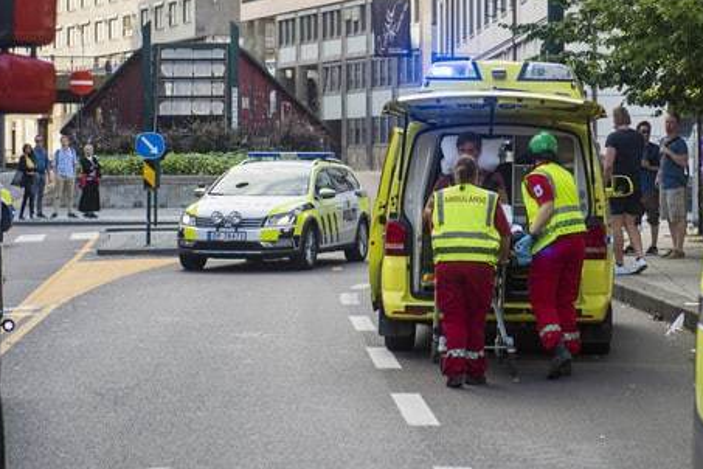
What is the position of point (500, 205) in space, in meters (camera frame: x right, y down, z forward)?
(0.99, -0.19, 13.21)

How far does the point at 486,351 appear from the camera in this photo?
15555 millimetres

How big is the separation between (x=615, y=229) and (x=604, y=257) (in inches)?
297

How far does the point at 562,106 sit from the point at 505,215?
1.50 metres

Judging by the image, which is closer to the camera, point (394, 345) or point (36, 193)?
point (394, 345)

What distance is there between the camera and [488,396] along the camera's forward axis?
497 inches

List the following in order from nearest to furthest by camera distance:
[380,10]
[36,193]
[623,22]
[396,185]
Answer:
[396,185] < [623,22] < [36,193] < [380,10]

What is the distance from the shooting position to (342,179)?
95.1 ft

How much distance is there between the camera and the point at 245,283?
24242mm

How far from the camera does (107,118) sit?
57.4m

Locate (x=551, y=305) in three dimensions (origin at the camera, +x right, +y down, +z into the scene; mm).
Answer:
(1359, 480, 13523)

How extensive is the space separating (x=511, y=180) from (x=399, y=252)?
2250 millimetres

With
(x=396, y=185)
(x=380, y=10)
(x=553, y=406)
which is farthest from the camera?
(x=380, y=10)

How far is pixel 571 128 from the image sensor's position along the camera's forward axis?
15.0 m

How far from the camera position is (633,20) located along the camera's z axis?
21778 millimetres

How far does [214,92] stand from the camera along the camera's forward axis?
176 feet

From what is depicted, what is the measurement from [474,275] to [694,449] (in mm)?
6615

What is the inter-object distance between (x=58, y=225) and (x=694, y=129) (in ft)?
52.2

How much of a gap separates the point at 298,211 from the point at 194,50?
26939mm

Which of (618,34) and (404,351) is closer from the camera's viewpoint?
(404,351)

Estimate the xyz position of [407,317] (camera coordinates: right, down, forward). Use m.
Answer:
(0.42, 0.62, 14.96)

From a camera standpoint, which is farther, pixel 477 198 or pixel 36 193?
pixel 36 193

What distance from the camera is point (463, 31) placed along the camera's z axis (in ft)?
261
